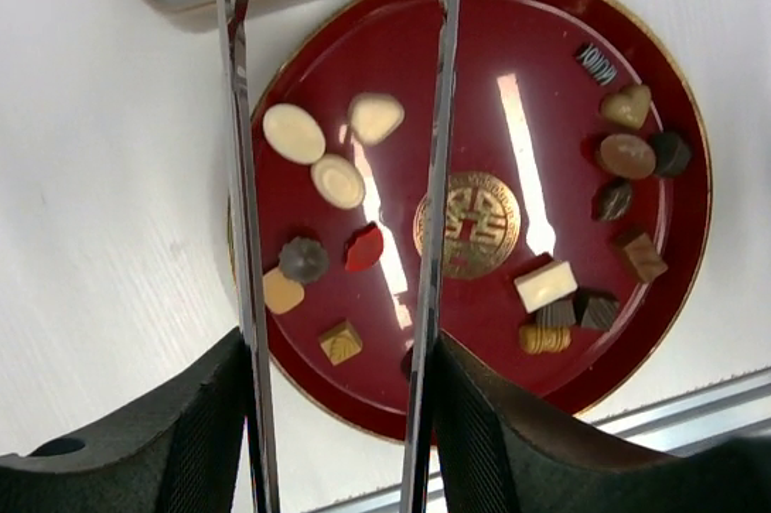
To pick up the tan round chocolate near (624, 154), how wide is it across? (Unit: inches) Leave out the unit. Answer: 1.0
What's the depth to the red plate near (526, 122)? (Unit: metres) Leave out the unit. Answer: 0.347
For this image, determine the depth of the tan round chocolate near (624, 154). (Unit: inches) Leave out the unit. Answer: 13.4
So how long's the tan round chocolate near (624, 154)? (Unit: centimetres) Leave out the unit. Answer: 3.7
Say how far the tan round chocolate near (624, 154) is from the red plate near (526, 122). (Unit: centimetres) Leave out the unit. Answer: 6.2
